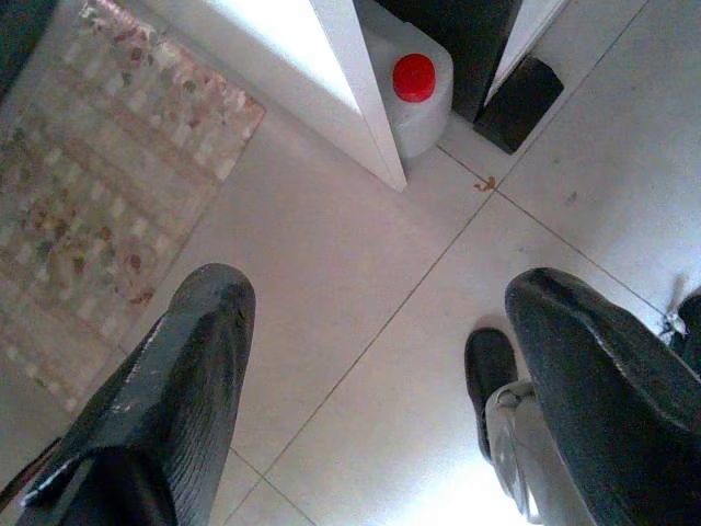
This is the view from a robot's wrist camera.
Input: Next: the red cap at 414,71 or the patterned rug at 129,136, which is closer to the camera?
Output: The nearer one is the red cap.
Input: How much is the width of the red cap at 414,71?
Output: About 4.0 centimetres, judging by the image.
